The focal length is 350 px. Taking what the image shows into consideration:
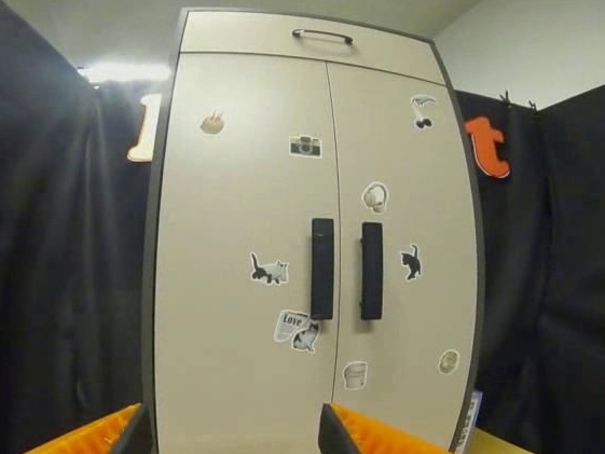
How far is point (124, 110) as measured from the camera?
0.782m

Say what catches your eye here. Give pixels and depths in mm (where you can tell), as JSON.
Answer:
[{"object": "beige shoe cabinet", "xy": [307, 253]}, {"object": "thin handle", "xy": [321, 36], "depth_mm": 360}]

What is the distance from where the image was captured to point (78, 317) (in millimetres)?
622

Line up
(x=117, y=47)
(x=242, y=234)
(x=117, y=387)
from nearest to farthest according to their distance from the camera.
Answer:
1. (x=242, y=234)
2. (x=117, y=387)
3. (x=117, y=47)

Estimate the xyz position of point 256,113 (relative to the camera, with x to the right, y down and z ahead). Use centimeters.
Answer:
(-4.1, -12.7, 32.1)

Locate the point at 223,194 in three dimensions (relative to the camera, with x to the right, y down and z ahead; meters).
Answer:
(-0.069, -0.033, 0.299)

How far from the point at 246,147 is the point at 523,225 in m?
0.791

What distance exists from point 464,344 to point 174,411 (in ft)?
1.016

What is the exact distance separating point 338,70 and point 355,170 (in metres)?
0.141

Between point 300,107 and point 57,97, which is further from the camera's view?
point 57,97

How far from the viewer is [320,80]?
13.67 inches

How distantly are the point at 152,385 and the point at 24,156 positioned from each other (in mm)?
686

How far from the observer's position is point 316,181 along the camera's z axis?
1.055 feet

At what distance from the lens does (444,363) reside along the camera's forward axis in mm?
323

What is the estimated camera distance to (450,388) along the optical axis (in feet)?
1.054

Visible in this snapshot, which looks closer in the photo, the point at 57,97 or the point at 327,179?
the point at 327,179

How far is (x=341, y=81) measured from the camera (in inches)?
13.97

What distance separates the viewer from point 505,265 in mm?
796
